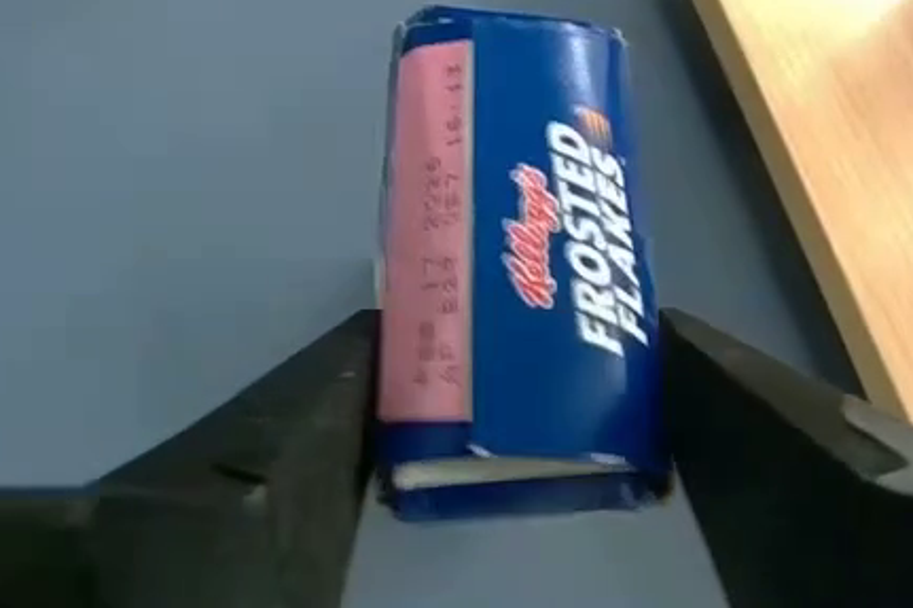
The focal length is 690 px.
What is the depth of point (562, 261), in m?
0.092
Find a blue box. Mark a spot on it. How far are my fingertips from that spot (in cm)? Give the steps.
Where the fingertips would meet: at (534, 348), depth ≈ 10.9 cm
Blue box: at (517, 293), depth ≈ 9.0 cm
Ahead = object depth - fingertip depth = 9.0 - 10.9 = -1.9 cm
Right of the fingertips ≈ -0.4 cm
Down from the fingertips ≈ -1.0 cm
Total distance = √(ahead² + right² + down²) = √((-1.9)² + (-0.4)² + (-1.0)²) = 2.2 cm
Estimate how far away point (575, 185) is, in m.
0.096
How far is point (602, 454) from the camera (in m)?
0.085
